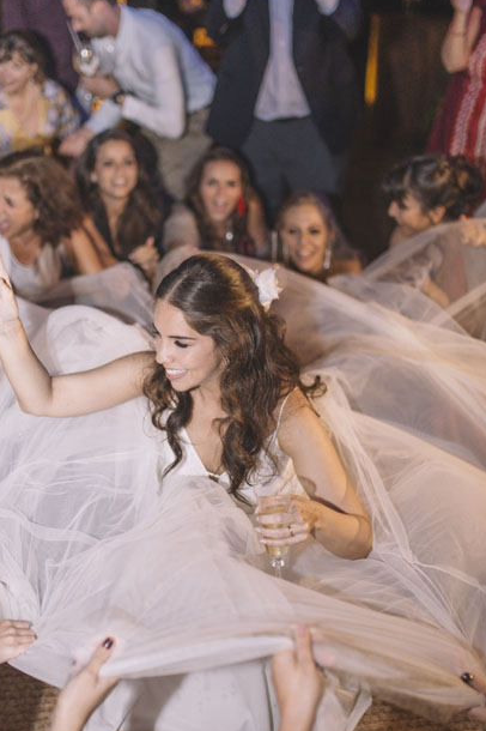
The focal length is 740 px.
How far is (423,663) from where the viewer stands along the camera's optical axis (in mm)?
1462

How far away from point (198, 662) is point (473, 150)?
10.8 feet

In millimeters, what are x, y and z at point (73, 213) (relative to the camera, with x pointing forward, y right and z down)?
(3422, -784, -700)

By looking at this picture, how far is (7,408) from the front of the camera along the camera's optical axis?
6.87 feet

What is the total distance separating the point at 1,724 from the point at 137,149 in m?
2.66

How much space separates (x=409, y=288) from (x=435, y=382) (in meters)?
0.57

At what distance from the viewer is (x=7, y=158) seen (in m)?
3.36

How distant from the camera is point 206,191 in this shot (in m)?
3.65

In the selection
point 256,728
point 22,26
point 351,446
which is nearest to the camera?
point 256,728

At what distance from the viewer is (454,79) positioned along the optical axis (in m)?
4.00

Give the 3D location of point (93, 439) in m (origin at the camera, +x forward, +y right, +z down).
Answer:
(1.97, -0.40, 0.20)

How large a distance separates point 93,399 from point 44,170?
1790mm

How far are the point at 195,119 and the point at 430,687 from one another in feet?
10.9

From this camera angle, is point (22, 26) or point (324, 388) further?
point (22, 26)

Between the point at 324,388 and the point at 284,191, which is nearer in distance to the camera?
the point at 324,388

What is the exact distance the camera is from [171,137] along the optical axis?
3995 mm

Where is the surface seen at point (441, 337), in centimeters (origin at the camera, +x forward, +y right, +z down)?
(253, 66, -9)

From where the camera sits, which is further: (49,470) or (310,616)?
(49,470)

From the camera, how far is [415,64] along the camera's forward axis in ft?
18.4

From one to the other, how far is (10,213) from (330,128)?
1854 millimetres

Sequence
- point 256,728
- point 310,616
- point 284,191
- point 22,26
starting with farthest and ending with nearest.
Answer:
point 284,191
point 22,26
point 256,728
point 310,616

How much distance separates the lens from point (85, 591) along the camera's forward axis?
5.06ft

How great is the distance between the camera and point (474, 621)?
1795 mm
